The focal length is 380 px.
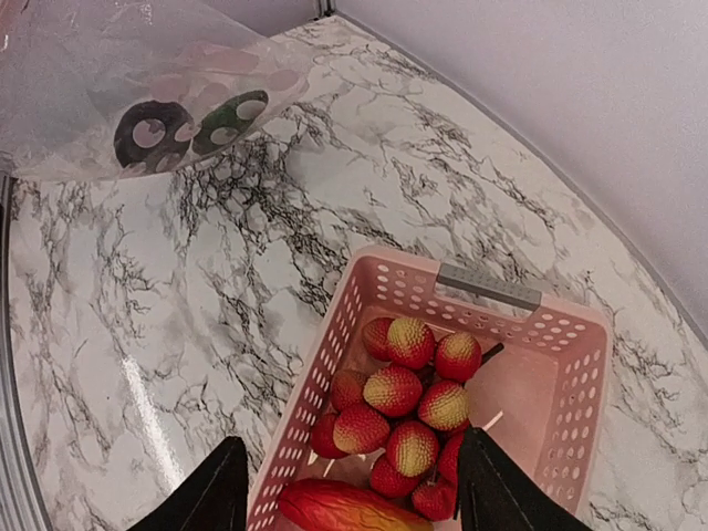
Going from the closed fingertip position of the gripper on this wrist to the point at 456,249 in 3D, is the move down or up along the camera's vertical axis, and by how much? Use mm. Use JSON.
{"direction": "up", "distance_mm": 65}

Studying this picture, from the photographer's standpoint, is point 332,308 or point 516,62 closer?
point 332,308

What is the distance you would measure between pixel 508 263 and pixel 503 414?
0.487ft

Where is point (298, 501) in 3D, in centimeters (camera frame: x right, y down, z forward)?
(-3.3, 16.8, 23.1)

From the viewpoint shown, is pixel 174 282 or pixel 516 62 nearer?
pixel 174 282

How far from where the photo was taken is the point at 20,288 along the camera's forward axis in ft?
1.29

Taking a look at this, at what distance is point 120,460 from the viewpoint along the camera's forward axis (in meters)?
0.29

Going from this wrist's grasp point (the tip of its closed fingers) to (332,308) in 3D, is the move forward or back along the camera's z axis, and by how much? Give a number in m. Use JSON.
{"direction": "forward", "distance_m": 0.168}

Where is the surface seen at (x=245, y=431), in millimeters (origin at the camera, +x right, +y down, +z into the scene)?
(-87, 147, 300)

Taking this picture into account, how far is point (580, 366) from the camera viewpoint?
259 millimetres

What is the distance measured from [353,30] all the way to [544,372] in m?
0.62

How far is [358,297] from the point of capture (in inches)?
12.31

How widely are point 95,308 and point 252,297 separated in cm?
19.6

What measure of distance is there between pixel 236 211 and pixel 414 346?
0.26m

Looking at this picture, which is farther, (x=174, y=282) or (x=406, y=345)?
(x=174, y=282)

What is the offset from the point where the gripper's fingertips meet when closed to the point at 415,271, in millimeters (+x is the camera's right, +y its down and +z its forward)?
(50, -45, 182)

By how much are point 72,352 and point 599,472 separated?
547mm

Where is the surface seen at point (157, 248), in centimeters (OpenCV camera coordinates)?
(-21.5, -1.6, 40.1)

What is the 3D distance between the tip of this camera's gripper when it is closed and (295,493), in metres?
0.19

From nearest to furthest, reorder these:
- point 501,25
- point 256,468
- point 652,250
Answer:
point 256,468 < point 652,250 < point 501,25

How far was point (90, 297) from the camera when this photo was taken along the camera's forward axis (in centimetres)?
37.7

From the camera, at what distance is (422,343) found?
0.848ft

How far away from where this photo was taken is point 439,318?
1.058 feet

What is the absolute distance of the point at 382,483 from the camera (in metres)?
0.24

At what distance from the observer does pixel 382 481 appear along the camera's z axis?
24.4cm

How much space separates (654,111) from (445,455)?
0.37 meters

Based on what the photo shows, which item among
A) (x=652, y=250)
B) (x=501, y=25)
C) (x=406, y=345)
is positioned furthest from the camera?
(x=501, y=25)
